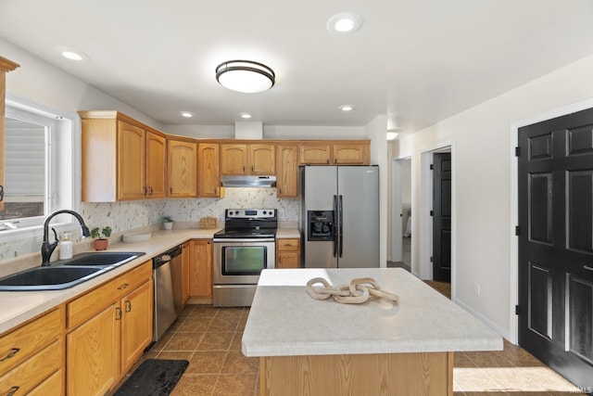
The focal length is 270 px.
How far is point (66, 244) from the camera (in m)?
2.115
